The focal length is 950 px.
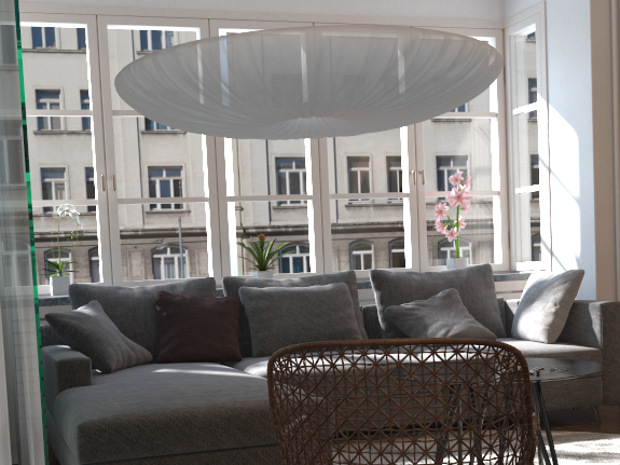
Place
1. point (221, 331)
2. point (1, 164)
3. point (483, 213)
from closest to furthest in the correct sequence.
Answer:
point (1, 164) < point (221, 331) < point (483, 213)

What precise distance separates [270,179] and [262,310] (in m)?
51.7

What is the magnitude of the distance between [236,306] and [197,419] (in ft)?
6.26

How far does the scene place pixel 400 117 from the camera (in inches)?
145

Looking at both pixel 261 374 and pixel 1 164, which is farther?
pixel 261 374

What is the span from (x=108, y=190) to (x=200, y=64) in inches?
110

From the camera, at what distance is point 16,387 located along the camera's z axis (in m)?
3.10

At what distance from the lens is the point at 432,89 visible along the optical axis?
11.1 feet

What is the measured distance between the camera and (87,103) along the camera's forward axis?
6023cm

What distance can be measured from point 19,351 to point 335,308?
9.35 ft

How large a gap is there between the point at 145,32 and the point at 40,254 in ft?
49.7

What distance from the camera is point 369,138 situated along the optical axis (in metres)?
56.2

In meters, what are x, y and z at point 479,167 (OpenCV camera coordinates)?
(9.55, -3.57, 55.13)

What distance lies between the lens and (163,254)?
59.3 meters

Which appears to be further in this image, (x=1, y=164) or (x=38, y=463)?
(x=1, y=164)

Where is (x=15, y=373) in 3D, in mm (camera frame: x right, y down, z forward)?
(-982, 468, 3117)

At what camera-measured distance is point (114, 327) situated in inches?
193

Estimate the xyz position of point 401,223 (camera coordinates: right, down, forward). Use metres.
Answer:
(5.25, -0.44, 55.44)

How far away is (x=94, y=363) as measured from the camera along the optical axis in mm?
4610

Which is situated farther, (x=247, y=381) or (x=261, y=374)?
(x=261, y=374)

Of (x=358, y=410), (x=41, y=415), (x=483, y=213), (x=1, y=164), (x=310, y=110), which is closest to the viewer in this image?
(x=41, y=415)

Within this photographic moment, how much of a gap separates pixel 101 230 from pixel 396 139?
50.8 m

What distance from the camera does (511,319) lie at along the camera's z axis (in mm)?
5986
